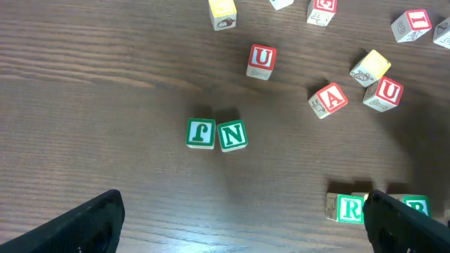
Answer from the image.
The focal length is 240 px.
Looking at the gripper, is the yellow block @ [222, 3] off to its left or its right?
Answer:
Left
Where is the green-lettered cube @ [200, 132] left-right relative to the gripper fingers, and how far? I need it in centimeters.
Answer:
Left 4.5 cm
From the fingertips, how far forward (along the gripper axis) is the green-lettered cube @ [200, 132]? I need it in centimeters.
Answer:
16.2 cm
Per the end effector's camera, does it need to go up or down to point at the yellow block @ [222, 3]?
Answer:
Up
